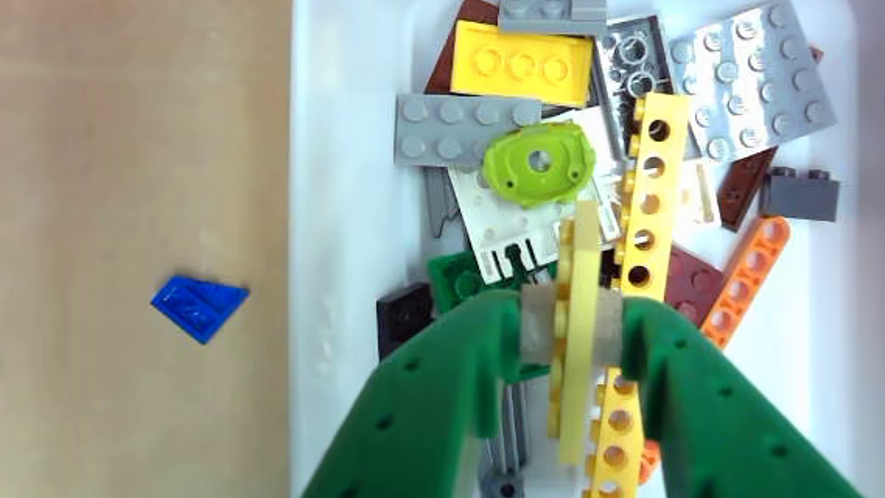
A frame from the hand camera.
- If the yellow holed beam at x=650, y=212 were slid straight toward the blue wedge at x=201, y=307, would it move right or left across the image?
- Left
- Which of the blue wedge at x=201, y=307 or the yellow holed beam at x=650, y=212 would come nearer the other if slid rightward in the camera's view?
- The blue wedge
